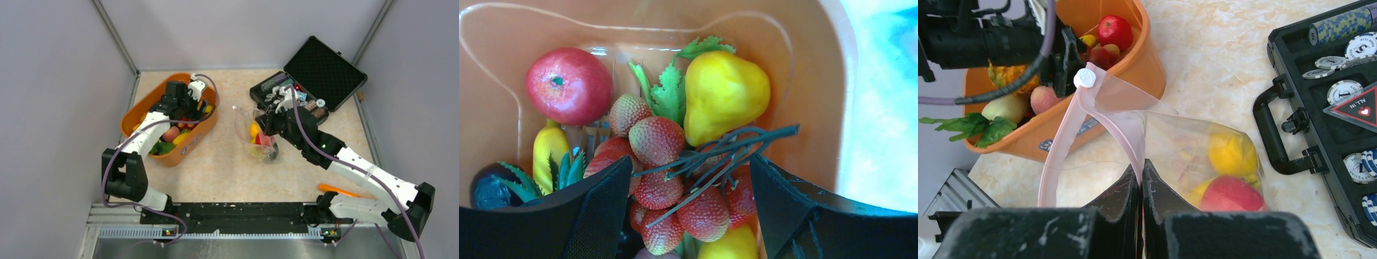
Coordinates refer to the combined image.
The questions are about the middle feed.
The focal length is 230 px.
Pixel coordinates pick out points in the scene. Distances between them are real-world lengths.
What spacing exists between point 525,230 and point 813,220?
0.254ft

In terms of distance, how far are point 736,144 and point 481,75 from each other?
0.214 m

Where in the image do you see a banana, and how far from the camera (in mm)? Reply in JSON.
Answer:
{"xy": [548, 142], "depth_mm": 215}

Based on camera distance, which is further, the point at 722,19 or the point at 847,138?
the point at 722,19

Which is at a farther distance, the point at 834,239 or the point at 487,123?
the point at 487,123

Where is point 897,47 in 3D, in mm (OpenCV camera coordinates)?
(219, -88, 247)

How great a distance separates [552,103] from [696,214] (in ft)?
0.506

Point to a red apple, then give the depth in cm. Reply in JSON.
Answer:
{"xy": [569, 85], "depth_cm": 20.1}

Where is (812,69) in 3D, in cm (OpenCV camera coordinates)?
(6.5, -3.3, 12.6)

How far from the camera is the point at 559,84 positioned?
0.655 feet

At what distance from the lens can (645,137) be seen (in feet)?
0.530

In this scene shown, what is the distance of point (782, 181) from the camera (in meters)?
0.097

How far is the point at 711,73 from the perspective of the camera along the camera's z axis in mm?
182

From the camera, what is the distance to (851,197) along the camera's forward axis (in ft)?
0.859

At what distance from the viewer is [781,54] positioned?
15.7 centimetres

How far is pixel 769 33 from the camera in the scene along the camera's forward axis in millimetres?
155

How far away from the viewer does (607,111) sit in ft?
0.827

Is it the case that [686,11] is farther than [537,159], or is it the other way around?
[537,159]

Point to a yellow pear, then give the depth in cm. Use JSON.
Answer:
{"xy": [724, 94], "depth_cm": 18.0}

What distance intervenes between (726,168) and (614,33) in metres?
0.173
